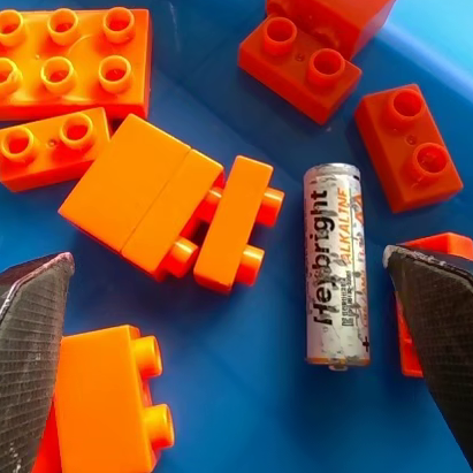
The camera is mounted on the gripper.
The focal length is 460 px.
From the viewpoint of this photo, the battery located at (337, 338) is 10.0 cm away.
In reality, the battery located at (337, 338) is 1.3 cm wide.
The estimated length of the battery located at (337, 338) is 4.9 cm.
